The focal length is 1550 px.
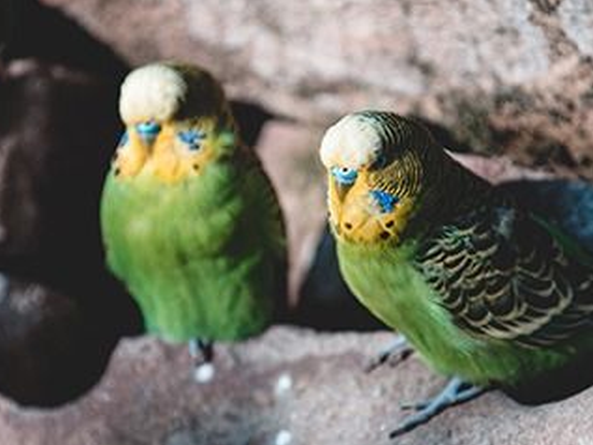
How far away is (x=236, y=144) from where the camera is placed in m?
3.39

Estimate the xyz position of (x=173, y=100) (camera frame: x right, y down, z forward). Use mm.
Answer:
(-259, -257, 3274)

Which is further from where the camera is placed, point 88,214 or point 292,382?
point 88,214

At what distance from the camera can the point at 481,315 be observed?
3041 mm

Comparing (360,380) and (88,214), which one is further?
(88,214)

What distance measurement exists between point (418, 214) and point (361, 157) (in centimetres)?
19

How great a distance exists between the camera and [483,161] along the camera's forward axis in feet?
12.0

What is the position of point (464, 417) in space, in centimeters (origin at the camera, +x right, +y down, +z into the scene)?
(34, 40, 316)

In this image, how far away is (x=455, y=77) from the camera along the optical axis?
3649 millimetres

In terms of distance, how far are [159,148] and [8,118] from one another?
714mm

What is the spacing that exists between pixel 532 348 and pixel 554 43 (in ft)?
2.31

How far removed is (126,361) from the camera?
3571 millimetres

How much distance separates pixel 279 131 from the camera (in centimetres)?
410

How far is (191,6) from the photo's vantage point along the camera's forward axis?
3.88m

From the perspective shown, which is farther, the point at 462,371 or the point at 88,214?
the point at 88,214

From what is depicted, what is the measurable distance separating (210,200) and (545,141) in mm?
831

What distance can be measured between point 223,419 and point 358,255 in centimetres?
58

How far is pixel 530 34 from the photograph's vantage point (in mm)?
3414

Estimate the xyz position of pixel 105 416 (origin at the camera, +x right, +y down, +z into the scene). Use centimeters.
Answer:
(-42, 43, 345)

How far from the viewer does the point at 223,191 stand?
3.35 m

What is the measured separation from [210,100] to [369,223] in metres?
0.57
